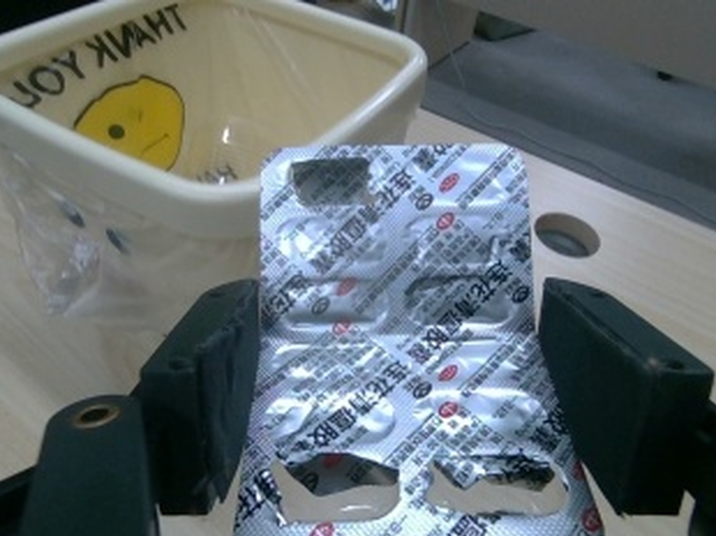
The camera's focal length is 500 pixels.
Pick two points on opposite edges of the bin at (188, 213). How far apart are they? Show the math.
True size ≈ 19.4 cm
Edge pixels: (6, 198), (417, 45)
Size in the image = √((417 - 6)² + (198 - 45)²) = 439 px
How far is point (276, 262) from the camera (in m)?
0.090
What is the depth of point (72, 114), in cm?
24.9
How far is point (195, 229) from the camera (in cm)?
16.0
